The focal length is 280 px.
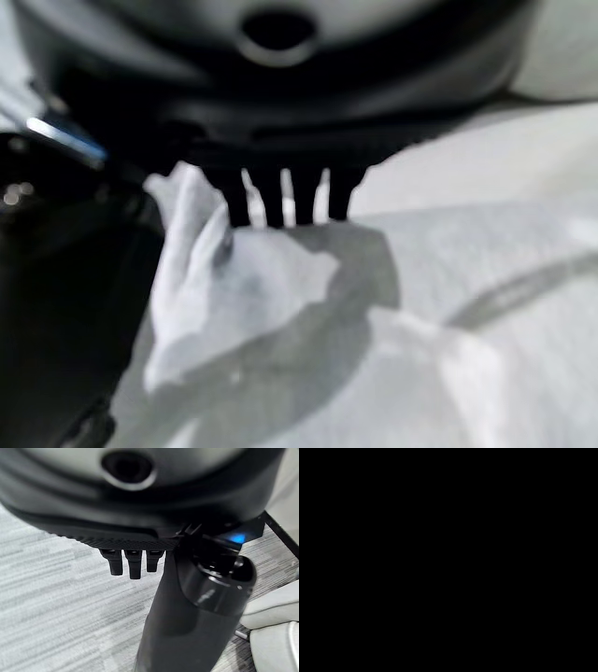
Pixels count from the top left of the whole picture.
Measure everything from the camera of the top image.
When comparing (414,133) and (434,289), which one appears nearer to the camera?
(414,133)

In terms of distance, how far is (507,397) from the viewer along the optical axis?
0.289 feet

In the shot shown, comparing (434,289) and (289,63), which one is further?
(434,289)

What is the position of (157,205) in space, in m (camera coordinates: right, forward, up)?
(-0.033, 0.065, 0.006)

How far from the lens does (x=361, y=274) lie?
0.112 meters

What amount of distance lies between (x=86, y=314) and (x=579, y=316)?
0.145 metres

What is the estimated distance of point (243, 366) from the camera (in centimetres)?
10.4

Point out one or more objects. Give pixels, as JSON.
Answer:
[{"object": "cloth", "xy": [242, 290]}]

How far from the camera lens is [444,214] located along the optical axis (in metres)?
0.122

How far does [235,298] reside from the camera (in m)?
0.115

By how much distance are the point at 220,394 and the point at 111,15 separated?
108 millimetres

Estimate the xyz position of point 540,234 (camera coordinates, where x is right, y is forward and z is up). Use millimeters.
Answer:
(98, 114, -1)

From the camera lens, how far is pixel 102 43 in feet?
0.155

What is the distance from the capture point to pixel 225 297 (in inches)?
4.60

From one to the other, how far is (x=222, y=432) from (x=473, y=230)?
0.390ft

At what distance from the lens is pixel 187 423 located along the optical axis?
97 mm
